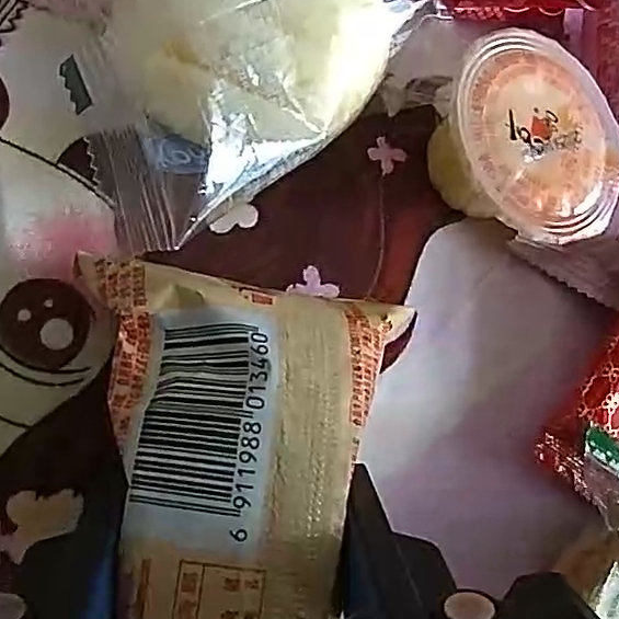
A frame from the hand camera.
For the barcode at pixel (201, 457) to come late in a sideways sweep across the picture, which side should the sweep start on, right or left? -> right
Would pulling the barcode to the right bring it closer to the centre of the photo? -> yes
